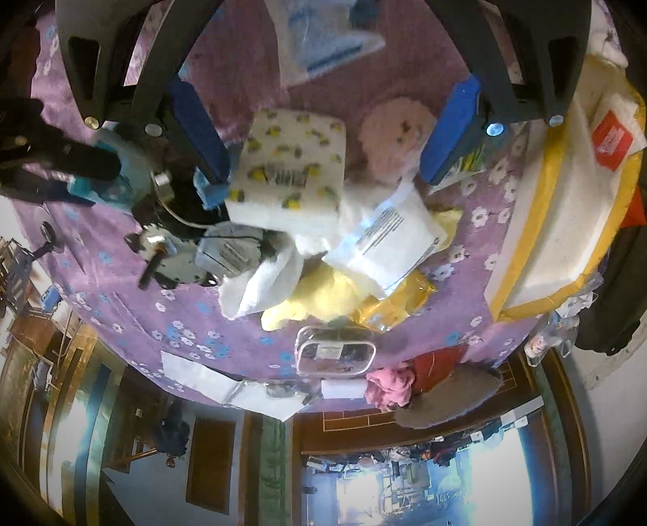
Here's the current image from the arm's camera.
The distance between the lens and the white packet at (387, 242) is 6.6 inches.
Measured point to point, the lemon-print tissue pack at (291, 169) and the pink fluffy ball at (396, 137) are 2.5 inches apart.
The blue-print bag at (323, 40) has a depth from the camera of 4.0 inches.
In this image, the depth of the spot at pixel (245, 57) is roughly 4.5 inches.
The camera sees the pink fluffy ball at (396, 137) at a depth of 5.0 inches.
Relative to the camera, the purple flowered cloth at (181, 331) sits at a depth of 12.2 inches.
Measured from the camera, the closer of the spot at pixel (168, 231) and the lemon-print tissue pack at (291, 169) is the lemon-print tissue pack at (291, 169).
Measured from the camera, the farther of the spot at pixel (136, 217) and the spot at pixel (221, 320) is the spot at pixel (221, 320).
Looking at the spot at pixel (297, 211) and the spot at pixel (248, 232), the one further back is the spot at pixel (248, 232).
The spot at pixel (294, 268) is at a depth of 6.9 inches.
